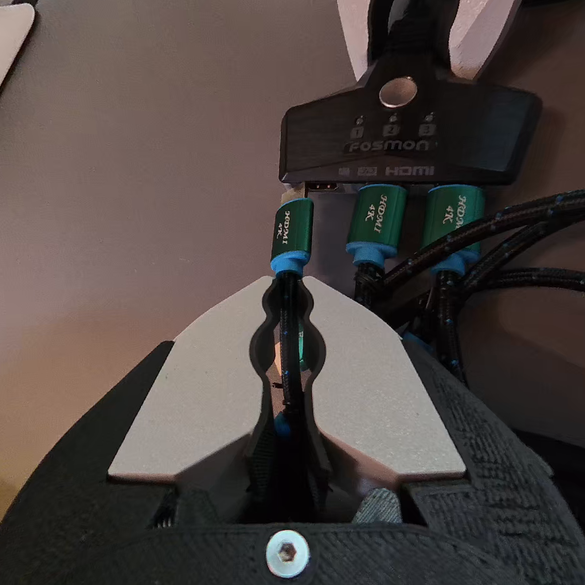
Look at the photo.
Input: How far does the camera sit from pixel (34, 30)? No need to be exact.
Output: Approx. 13in
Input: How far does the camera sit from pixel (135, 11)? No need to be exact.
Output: Approx. 11in
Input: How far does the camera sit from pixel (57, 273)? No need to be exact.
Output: Approx. 9in
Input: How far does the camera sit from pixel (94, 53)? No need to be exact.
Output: Approx. 11in
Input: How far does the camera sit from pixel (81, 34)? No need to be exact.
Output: Approx. 12in
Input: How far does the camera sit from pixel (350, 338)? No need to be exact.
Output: Approx. 4in
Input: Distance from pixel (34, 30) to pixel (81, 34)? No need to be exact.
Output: Approx. 3in
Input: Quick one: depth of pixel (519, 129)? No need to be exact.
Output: Approx. 5in
